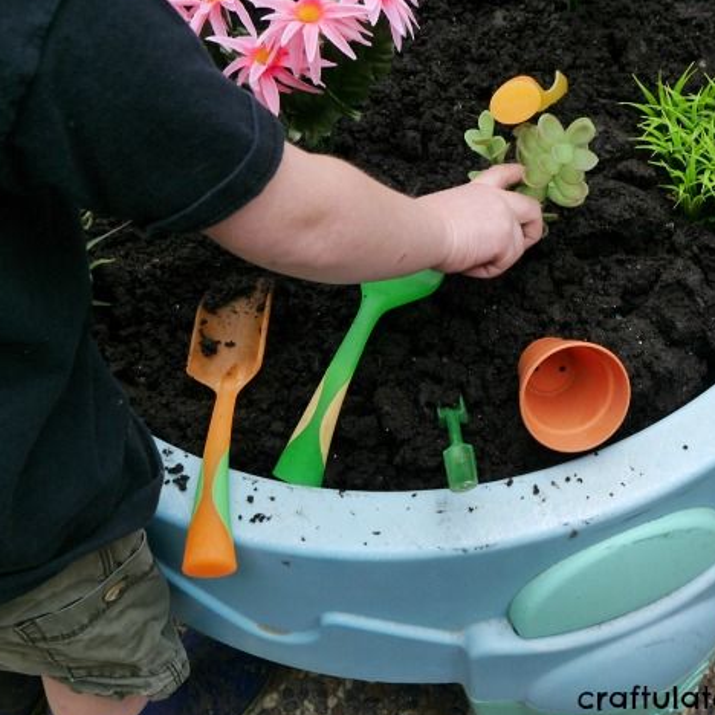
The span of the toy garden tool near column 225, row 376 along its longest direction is 8 inches.
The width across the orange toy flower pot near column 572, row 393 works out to 3 inches.
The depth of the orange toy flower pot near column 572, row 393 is 40 inches.
